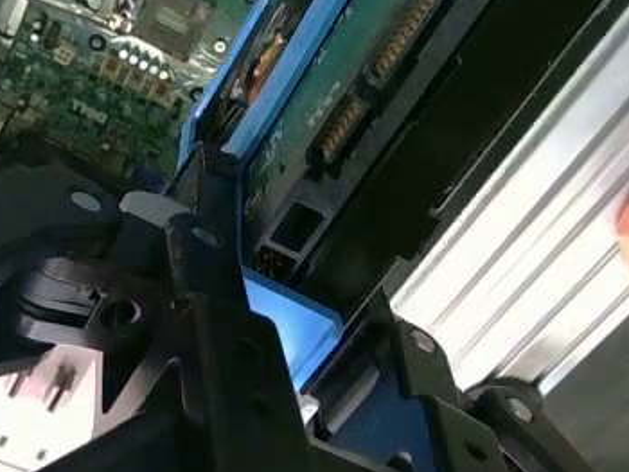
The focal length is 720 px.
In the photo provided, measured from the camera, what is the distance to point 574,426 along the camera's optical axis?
1930 mm

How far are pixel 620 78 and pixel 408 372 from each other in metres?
0.477

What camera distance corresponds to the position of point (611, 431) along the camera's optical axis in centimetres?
195.2

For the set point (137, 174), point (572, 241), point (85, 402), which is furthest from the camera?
point (85, 402)

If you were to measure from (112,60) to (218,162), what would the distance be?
0.343 meters

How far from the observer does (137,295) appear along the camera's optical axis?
0.107 metres

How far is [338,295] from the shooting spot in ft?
0.442

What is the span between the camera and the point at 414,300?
61.0cm

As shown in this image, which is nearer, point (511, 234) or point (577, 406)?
point (511, 234)

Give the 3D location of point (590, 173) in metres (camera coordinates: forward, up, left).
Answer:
(0.567, 0.047, -0.206)

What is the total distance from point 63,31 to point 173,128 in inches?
3.79

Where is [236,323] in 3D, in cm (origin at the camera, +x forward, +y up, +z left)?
(9.2, -1.1, 1.0)

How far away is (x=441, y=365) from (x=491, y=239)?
0.479 metres

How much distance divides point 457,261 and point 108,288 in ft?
1.679

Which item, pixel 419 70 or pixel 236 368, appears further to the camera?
pixel 419 70

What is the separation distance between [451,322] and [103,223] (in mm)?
548

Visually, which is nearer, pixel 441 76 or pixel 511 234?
pixel 441 76

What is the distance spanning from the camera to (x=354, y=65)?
4.88 inches

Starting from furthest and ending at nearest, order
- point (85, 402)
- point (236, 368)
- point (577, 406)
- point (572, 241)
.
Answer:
point (577, 406) → point (85, 402) → point (572, 241) → point (236, 368)

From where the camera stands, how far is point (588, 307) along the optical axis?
0.630m

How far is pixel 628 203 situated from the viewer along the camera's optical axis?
580 millimetres

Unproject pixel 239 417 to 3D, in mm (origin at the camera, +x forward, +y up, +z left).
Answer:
(77, -20, 8)

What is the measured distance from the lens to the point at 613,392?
1.874 meters
